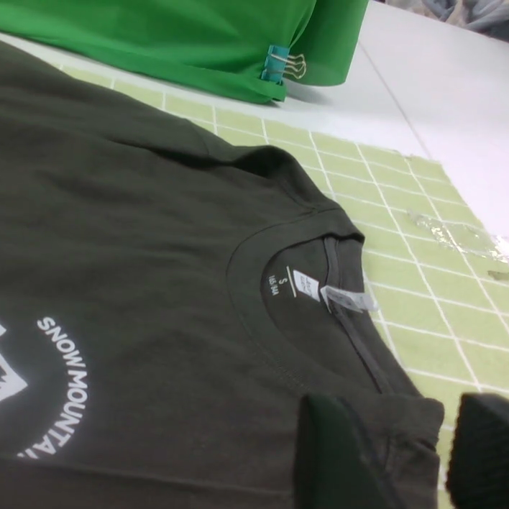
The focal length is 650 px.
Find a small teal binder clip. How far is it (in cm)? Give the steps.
Location: (281, 63)
Edges: (280, 83), (289, 48)
Size in pixels = sqrt((289 - 280)**2 + (83 - 48)**2) = 36 px
Real size ~ 3.1 cm
Depth = focal length * real size / size in pixels = 650 * 3.1 / 36 = 56.0 cm
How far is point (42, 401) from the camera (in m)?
0.272
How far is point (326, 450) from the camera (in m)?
0.090
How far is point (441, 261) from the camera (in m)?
0.449
